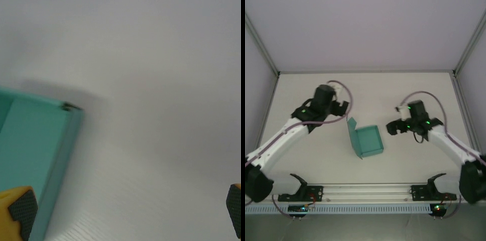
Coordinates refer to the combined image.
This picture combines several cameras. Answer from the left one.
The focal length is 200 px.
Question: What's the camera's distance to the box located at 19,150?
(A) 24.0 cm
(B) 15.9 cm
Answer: (A) 24.0 cm

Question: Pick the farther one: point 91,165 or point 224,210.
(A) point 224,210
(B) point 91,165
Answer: (B) point 91,165

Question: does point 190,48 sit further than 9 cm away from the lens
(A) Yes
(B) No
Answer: (A) Yes

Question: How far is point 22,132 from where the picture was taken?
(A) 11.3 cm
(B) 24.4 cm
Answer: (B) 24.4 cm

